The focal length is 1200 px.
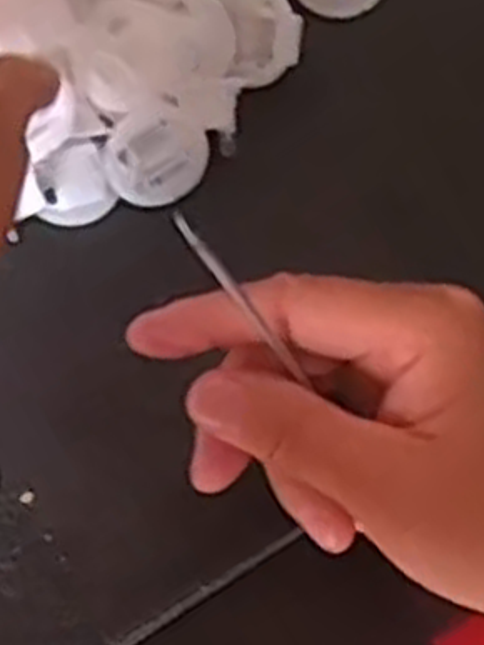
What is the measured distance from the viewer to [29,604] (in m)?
0.339

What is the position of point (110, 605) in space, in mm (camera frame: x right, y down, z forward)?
(-38, 82, 340)

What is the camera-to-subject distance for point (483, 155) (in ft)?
1.323

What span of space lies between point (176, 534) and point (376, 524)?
6.9 centimetres

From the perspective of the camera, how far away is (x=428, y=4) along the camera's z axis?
0.433 metres

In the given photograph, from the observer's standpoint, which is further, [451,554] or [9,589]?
[9,589]

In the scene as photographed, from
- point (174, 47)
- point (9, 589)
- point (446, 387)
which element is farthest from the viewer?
point (174, 47)

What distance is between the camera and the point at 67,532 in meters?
0.350

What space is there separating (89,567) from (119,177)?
0.129 metres

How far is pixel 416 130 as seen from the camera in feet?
1.340

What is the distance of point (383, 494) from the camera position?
0.306m

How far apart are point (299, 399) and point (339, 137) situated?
0.130 meters

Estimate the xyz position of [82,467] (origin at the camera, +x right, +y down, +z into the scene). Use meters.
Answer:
(-0.048, 0.044, 0.358)

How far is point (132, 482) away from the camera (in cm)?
35.8

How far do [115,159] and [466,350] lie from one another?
0.143 metres

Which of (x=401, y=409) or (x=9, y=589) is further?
(x=9, y=589)

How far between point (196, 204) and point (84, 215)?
3.8cm

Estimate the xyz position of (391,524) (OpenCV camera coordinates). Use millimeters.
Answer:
(38, 52, 308)

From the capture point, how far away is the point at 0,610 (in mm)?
338

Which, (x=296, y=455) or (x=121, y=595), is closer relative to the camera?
(x=296, y=455)

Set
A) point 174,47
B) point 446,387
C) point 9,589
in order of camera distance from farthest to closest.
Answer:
point 174,47
point 9,589
point 446,387

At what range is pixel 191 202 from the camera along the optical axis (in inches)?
15.98

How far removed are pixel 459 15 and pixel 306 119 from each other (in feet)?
0.206
